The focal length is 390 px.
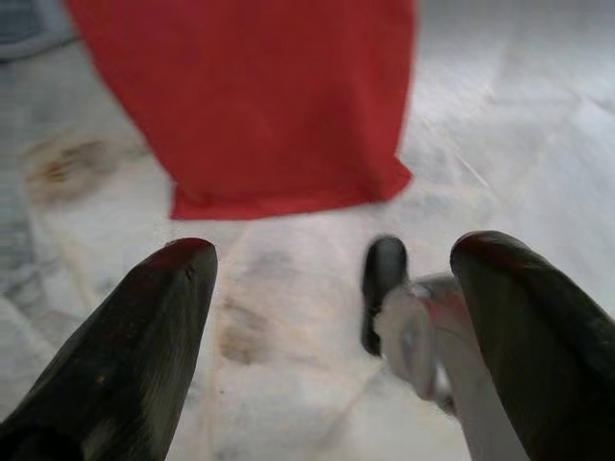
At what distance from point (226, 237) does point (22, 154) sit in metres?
0.518

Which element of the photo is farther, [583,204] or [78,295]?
[78,295]

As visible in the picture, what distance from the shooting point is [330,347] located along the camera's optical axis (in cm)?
65.2

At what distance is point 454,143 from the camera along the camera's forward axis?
0.647 meters

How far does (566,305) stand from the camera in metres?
0.064

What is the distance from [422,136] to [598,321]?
0.630 m

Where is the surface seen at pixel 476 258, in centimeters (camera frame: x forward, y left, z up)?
(9.0, -3.8, -0.7)

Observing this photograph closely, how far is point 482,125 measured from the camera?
644 millimetres

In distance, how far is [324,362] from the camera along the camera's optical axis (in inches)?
25.67

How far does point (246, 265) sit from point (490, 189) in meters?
0.424

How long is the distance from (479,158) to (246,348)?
0.500 meters

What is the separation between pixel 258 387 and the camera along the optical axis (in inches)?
26.03

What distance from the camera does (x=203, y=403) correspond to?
0.668 metres

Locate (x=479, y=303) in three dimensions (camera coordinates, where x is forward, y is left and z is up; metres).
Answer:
(0.089, -0.039, -0.017)

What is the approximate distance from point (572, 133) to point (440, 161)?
214 millimetres

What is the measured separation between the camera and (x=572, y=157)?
62.9 centimetres

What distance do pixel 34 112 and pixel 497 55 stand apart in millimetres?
939

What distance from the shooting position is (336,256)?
658mm

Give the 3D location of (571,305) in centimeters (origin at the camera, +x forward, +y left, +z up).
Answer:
(6.4, -4.3, -1.3)
